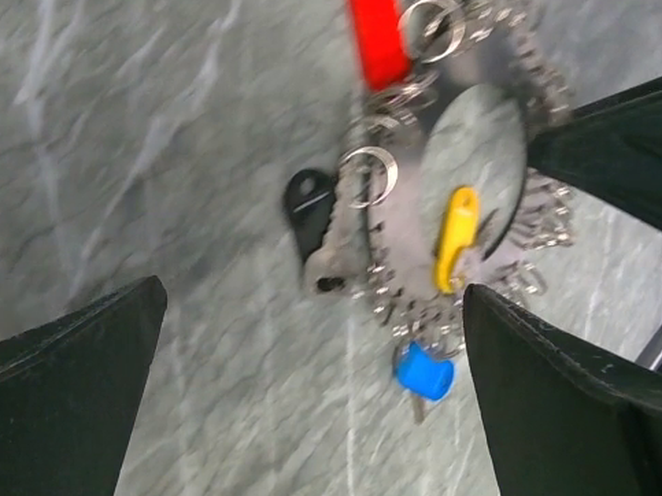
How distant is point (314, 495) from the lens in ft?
0.765

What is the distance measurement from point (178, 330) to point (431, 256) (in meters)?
0.118

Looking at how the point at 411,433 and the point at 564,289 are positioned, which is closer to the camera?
the point at 411,433

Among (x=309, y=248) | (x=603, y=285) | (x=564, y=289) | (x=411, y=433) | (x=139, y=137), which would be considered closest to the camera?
(x=139, y=137)

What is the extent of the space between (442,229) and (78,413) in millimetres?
175

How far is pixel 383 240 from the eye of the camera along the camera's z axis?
0.219 m

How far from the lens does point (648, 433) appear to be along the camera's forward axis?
0.062m

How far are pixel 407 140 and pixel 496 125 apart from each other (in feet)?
0.211

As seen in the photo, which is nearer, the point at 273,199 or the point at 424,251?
the point at 273,199

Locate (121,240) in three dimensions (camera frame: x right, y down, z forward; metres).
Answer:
(-0.060, -0.002, 0.152)

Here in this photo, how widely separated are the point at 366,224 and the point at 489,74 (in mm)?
93

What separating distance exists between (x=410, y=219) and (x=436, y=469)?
0.147 m

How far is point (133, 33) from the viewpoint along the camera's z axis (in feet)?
0.459

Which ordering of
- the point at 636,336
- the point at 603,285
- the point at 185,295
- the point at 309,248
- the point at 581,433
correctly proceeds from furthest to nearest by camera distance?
the point at 636,336 → the point at 603,285 → the point at 309,248 → the point at 185,295 → the point at 581,433

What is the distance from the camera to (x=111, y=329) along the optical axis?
0.116 meters

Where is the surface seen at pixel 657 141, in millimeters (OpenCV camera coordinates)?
(113, -37, 183)

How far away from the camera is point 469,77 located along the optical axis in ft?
0.749

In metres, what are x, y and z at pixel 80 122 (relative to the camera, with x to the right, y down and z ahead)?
(-0.065, -0.033, 0.138)

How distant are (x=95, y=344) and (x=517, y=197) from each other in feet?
0.741

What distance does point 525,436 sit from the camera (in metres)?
0.101

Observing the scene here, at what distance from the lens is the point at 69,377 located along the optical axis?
0.321ft

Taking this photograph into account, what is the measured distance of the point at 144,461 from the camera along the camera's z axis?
176 millimetres

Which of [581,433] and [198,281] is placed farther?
[198,281]
